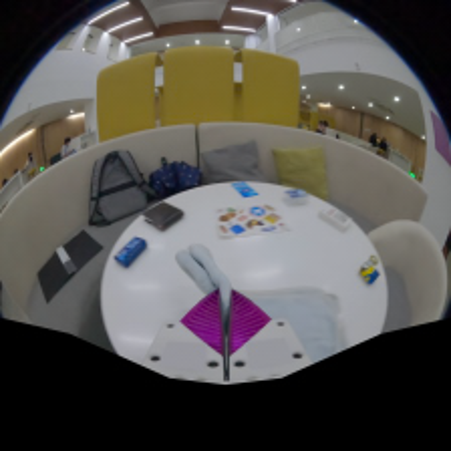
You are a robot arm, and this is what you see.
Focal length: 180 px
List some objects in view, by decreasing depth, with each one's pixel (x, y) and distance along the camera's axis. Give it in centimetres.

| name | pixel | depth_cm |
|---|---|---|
| gray pillow | [234, 164] | 117.0 |
| yellow pillow | [305, 168] | 113.8 |
| navy blue bag | [172, 178] | 110.1 |
| gray backpack | [119, 190] | 95.2 |
| blue packet | [242, 188] | 72.0 |
| sticker sheet | [258, 220] | 54.4 |
| black wallet | [162, 216] | 52.9 |
| white box | [333, 216] | 52.7 |
| blue can | [135, 246] | 41.9 |
| yellow and blue packet | [369, 272] | 32.7 |
| light blue cloth | [313, 313] | 28.4 |

